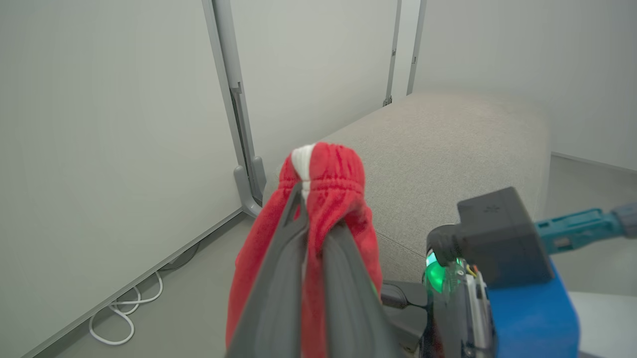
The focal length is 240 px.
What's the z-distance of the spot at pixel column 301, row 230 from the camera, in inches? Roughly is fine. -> approx. 3 inches
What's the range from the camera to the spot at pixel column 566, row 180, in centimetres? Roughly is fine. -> approx. 107 centimetres
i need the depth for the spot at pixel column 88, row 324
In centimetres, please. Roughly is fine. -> approx. 61 centimetres
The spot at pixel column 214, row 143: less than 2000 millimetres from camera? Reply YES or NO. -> YES
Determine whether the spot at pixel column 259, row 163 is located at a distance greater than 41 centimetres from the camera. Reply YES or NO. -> YES
